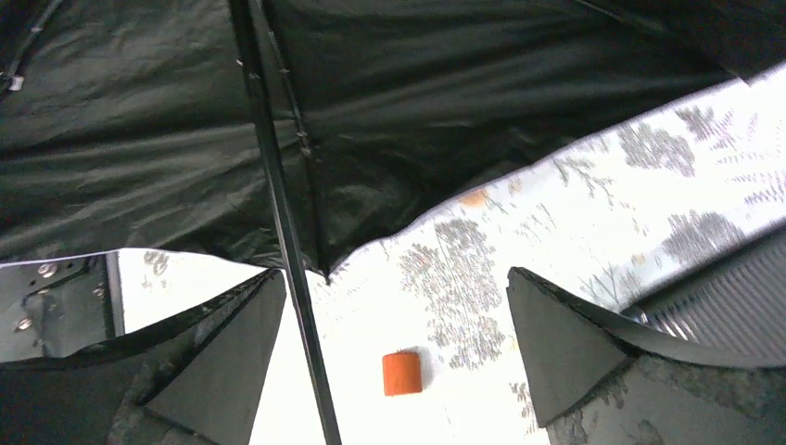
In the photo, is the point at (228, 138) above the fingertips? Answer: yes
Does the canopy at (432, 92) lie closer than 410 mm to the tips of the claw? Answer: yes
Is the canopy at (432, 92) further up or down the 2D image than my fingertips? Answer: up
